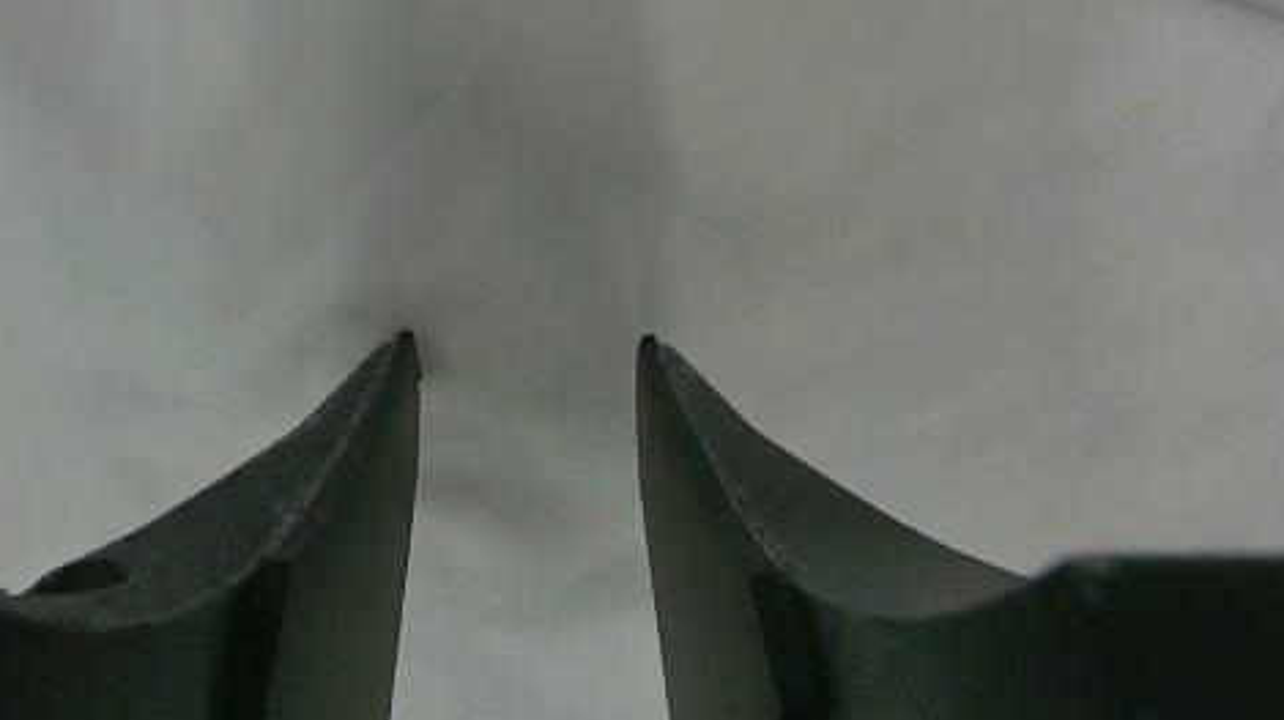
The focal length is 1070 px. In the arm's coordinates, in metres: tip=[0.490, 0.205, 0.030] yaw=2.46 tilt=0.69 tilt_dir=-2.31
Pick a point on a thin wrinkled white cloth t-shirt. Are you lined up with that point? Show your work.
Thin wrinkled white cloth t-shirt: at (146, 50)
Where the gripper would land if lowered straight down: (523, 348)
Gap right in the image ≈ -0.051 m
Gap up in the image ≈ 0.044 m
Image right, in the arm's axes = (cos(yaw), sin(yaw)) = (cos(2.46), sin(2.46)) = (-0.777, 0.630)
Image up, in the arm's axes = (-sin(yaw), cos(yaw)) = (-0.630, -0.777)
Move = gap right × image right + gap up × image up = -0.051 × (-0.777, 0.630) + 0.044 × (-0.630, -0.777) = (0.012, -0.066) m
New position = tip + move = (0.490, 0.205) + (0.012, -0.066) = (0.502, 0.139) m
Length of the move = √(0.012² + (-0.066)²) = 0.067 m
Lined up (within 0.02 m)? 0.067 ≥ 0.02, so no
